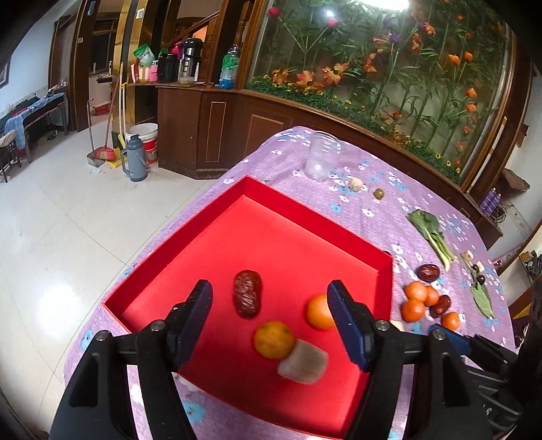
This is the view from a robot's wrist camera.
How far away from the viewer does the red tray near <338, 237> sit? 26.7cm
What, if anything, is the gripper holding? The gripper isn't holding anything.
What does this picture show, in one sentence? It shows black robot grippers over a flower-patterned table with a red container of produce and other fruit and vegetables in a room with dark wood furnishings.
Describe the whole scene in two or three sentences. A large open red container holding a few pieces of produce sits on a table with a purple floral covering, with more fruit and vegetables scattered to the right. Black gripper parts reach in from the bottom of the view. Behind the table are a tiled floor, dark wooden cabinetry and a large panel decorated with orange flowers and greenery.
